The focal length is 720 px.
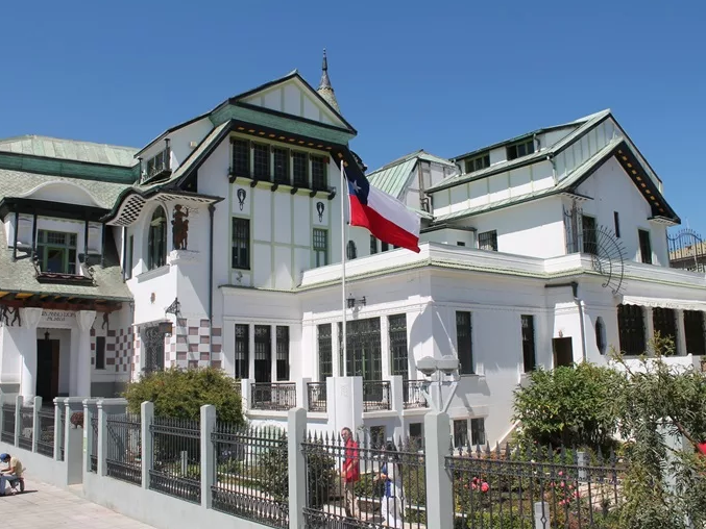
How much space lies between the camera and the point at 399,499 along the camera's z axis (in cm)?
1038

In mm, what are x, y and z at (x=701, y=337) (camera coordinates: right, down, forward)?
(15186, 3206, 31748)

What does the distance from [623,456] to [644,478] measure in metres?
0.57

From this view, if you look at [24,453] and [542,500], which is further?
[24,453]

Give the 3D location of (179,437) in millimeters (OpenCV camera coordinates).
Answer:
(-3433, 3443, 14120)

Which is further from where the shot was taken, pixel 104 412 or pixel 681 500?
pixel 104 412

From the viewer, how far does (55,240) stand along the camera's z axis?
28.2 m

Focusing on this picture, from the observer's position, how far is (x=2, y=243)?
88.8ft

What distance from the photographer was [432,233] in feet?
108

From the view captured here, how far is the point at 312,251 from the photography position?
28.2 m

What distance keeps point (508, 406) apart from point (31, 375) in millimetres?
17199

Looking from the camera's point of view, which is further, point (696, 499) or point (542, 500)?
point (542, 500)

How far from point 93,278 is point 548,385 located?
17526 mm

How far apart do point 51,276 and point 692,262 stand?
42.0m

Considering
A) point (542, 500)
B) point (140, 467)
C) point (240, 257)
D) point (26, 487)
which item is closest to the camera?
point (542, 500)

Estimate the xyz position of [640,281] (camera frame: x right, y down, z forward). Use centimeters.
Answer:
(1103, 66, 2784)

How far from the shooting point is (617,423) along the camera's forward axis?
6.42 m

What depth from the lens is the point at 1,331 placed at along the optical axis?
26.4 m

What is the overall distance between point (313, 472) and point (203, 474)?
286cm

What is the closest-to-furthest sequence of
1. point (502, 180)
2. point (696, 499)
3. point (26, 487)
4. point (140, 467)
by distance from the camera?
point (696, 499) → point (140, 467) → point (26, 487) → point (502, 180)

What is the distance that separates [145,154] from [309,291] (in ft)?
30.3

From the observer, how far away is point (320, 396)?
68.6 ft

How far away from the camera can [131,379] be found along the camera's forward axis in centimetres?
2659
